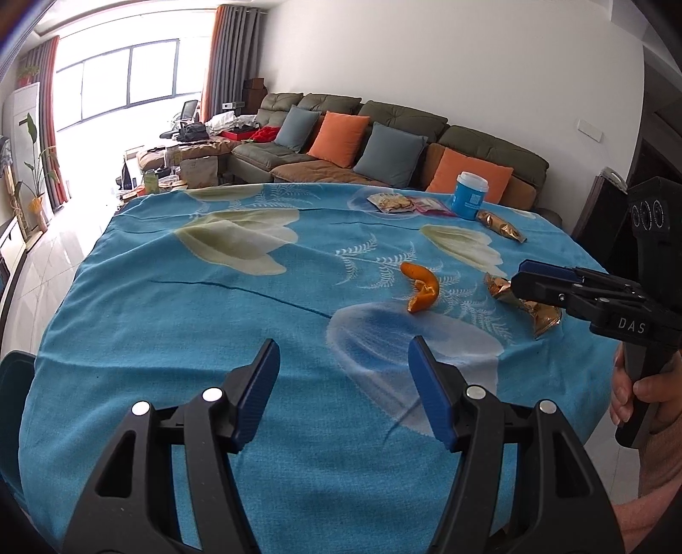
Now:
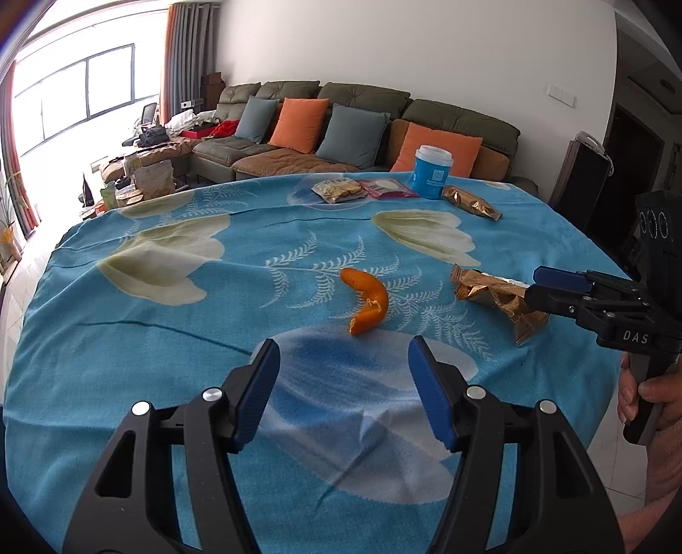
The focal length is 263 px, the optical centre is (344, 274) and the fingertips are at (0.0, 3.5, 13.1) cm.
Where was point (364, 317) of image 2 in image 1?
[423, 297]
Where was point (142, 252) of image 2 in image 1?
[223, 226]
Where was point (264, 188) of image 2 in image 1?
[326, 193]
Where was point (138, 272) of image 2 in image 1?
[219, 243]
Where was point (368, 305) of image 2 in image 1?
[425, 290]
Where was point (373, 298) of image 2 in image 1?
[429, 285]
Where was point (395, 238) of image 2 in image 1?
[439, 247]
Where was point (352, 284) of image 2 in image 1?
[411, 274]
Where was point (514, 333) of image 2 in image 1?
[532, 328]
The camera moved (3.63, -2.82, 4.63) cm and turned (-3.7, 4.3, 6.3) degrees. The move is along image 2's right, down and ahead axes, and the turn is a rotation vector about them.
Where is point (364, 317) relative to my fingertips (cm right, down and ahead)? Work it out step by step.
Match in image 1: (423, 297)
Lens distortion: small
Corrected for the turn = (423, 297) rotated by (3.7, -4.3, -6.3) degrees = (403, 272)
Shift in y = 272 - 317 = -45 px
Pixels from centre = 272 - 274 = -2 px
Depth = (focal length × move down - pixels from centre × move ahead) / shift = (263 × (-2.82) - (-2) × 4.63) / (-45) = (-741.66 - (-9.26)) / (-45) = -732.4 / (-45) = 16.3 cm
Right of the camera = (x - centre x) × depth / focal length = (364 - 344) × 16.3 / 263 = 1.2 cm
Down from the camera = (y - centre y) × depth / focal length = (317 - 274) × 16.3 / 263 = 2.7 cm
Offset = (right, down, depth) - fingertips = (1.2, 2.7, 16.3) - (0.0, 3.5, 13.1) = (1.2, -0.8, 3.2) cm
Is that point where the fingertips would close? no
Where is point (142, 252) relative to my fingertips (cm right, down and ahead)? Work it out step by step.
Match in image 1: (223, 226)
Lens distortion: too large to triangulate
Estimated depth ≈ 18.5 cm
Right of the camera ≈ -18.3 cm
Down from the camera ≈ -2.0 cm
Offset = (right, down, depth) - fingertips = (-18.3, -2.0, 18.5) - (0.0, 3.5, 13.1) = (-18.3, -5.5, 5.4) cm
Is that point where the fingertips would close? no
